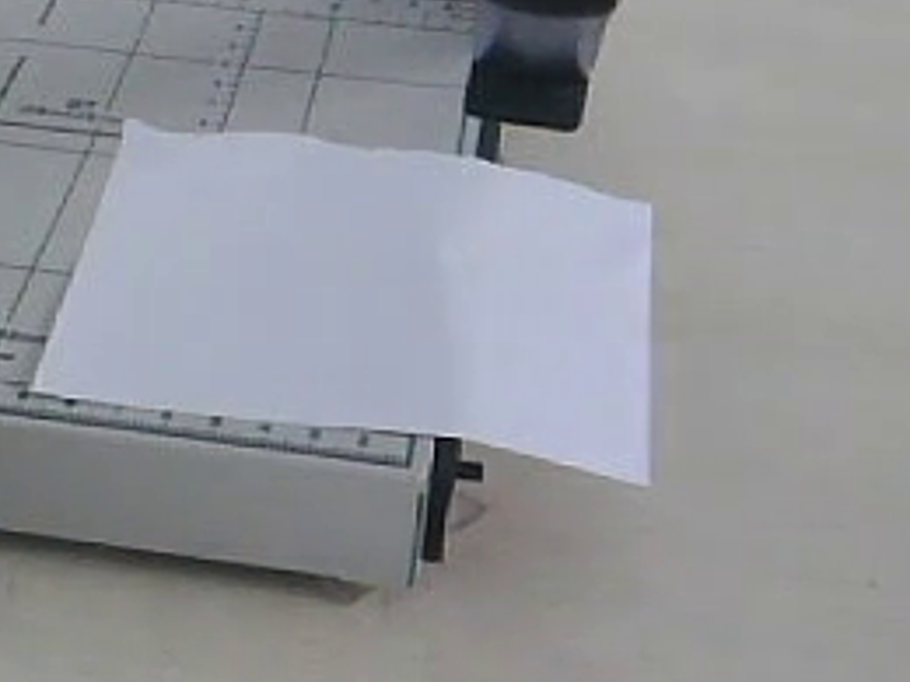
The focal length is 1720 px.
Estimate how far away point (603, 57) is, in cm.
54.3
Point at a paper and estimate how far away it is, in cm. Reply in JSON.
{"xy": [267, 278], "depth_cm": 38.5}
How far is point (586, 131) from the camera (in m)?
0.511
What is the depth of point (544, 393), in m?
0.366
